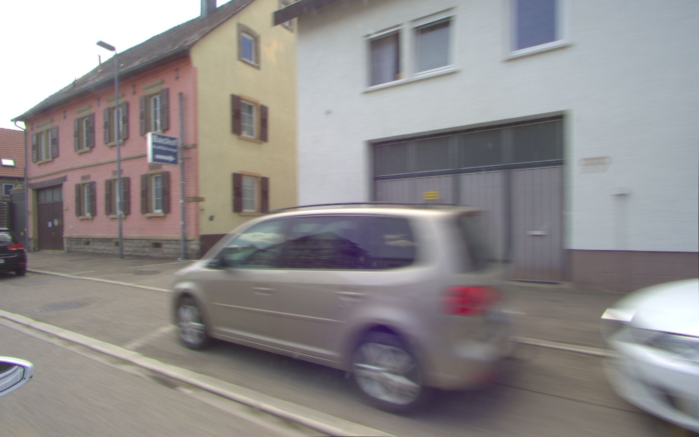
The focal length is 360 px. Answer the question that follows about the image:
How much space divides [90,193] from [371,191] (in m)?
15.9

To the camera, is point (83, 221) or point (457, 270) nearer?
point (457, 270)

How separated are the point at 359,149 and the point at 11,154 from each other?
52836 mm

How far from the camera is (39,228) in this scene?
20.8 meters

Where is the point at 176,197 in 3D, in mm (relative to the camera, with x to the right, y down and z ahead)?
(-6701, -1039, 13770)

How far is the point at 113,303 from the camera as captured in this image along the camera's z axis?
6934mm

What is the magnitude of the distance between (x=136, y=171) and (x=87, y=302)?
959 cm

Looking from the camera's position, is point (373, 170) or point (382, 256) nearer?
point (382, 256)

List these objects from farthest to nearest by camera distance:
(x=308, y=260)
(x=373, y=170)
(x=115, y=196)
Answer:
(x=115, y=196)
(x=373, y=170)
(x=308, y=260)

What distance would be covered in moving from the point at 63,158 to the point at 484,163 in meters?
21.1

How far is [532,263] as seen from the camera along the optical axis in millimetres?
7555

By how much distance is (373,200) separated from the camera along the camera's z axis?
9494mm

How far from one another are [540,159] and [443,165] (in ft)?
6.68

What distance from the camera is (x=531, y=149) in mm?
7501

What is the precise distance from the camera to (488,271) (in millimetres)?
2772

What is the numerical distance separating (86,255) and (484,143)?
17998 millimetres

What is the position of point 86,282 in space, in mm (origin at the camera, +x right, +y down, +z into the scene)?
(-6947, 1451, 9423)

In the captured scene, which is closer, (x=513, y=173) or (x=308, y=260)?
(x=308, y=260)

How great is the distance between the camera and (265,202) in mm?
15949

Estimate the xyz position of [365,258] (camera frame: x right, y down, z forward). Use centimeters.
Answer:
(12, 26, 288)

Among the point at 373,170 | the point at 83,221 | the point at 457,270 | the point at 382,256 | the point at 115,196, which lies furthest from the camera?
the point at 83,221

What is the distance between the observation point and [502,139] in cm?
783

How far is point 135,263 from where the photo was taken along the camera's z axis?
42.3 ft
